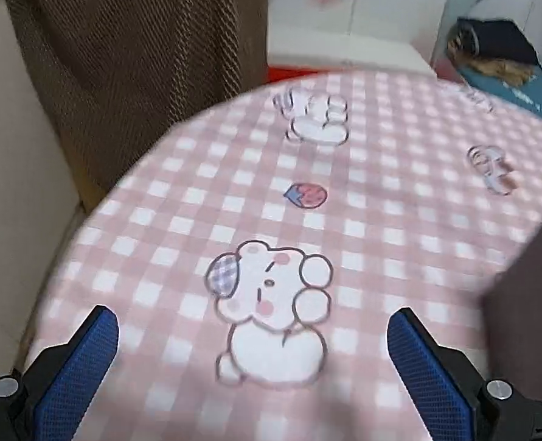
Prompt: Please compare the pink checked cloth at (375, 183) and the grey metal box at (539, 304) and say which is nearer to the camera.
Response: the grey metal box

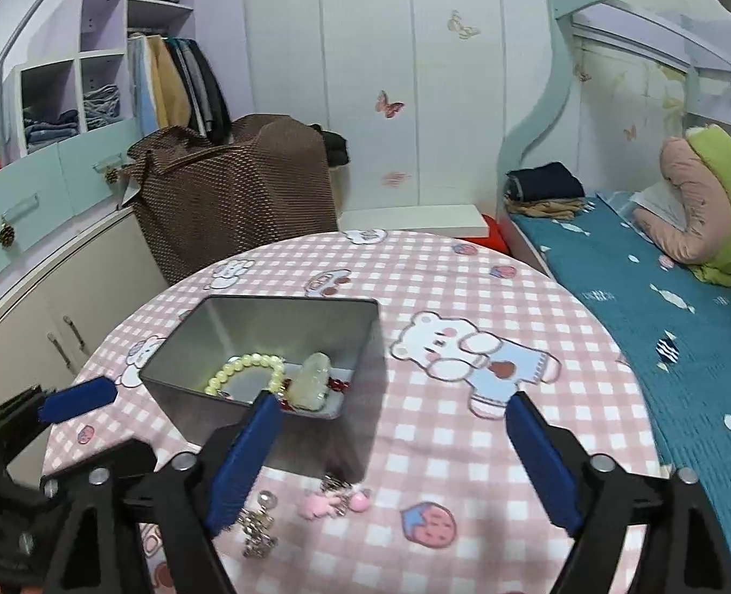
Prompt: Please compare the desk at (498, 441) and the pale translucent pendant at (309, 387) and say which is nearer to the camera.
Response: the desk

